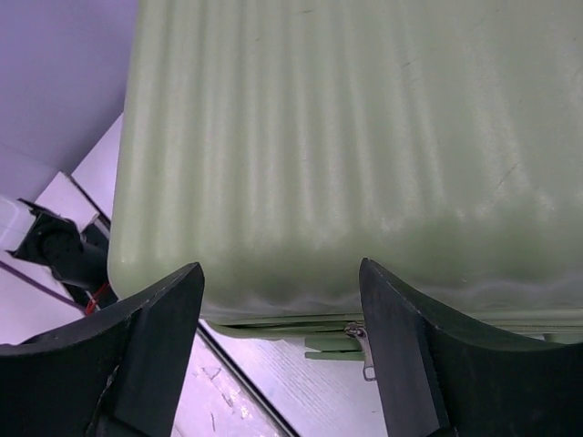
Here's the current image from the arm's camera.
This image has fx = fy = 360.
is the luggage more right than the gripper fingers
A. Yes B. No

A

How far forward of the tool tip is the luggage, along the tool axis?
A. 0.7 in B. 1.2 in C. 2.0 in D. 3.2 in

B

